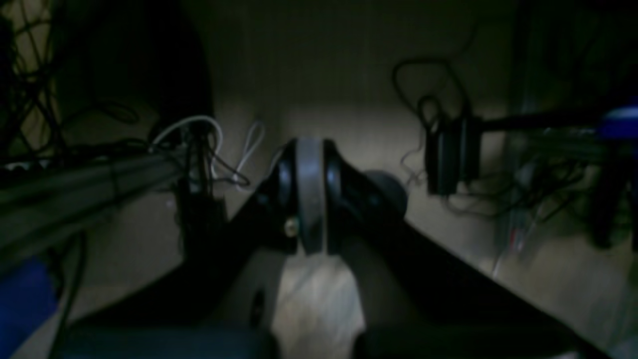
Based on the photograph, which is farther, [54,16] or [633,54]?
[633,54]

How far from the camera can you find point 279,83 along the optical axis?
0.459 m

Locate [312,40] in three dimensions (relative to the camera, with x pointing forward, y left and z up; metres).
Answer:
(0.457, 0.011, 0.233)

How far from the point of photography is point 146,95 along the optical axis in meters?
0.428

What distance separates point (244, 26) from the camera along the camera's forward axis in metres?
0.435

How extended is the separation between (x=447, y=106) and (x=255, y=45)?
1.194 feet

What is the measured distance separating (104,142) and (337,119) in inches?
14.89

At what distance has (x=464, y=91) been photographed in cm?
51.9

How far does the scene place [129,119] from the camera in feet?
1.408

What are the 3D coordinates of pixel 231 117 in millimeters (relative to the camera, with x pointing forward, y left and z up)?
(455, 147, 103)

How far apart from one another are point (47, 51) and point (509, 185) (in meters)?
0.820

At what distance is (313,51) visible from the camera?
1.508 ft

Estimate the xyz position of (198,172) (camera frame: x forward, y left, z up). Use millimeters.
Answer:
(461, 204, 12)

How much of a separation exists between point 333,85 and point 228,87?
0.581ft

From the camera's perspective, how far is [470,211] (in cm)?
53.8

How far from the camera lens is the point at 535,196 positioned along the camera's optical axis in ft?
1.826

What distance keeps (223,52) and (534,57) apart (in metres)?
0.587

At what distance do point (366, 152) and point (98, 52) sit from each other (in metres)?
0.454

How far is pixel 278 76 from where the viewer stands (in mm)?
457

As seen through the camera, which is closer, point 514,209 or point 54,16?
point 54,16
